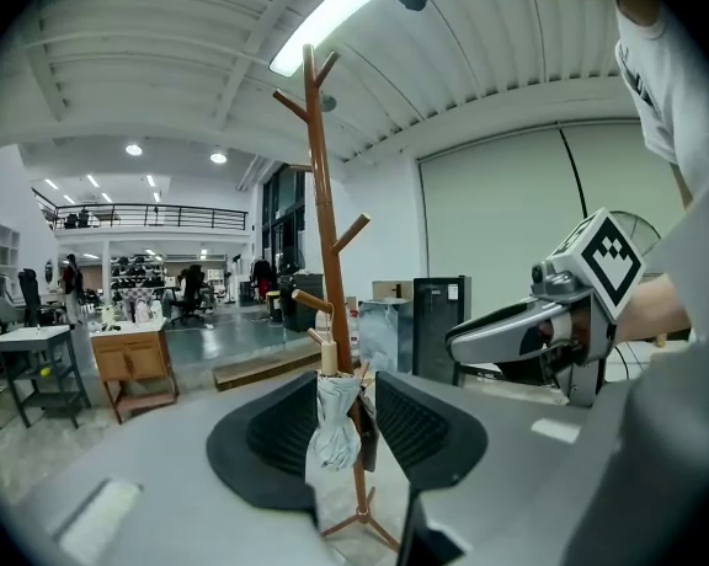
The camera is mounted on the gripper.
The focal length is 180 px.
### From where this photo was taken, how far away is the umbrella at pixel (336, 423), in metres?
0.303 m.

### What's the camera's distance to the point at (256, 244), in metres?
5.716 m.

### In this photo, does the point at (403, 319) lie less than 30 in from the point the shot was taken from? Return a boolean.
False

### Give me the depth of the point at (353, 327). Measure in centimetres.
210.9 cm.

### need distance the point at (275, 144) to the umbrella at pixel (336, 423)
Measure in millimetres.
2581 mm.

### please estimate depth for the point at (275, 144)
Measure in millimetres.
1785 mm.

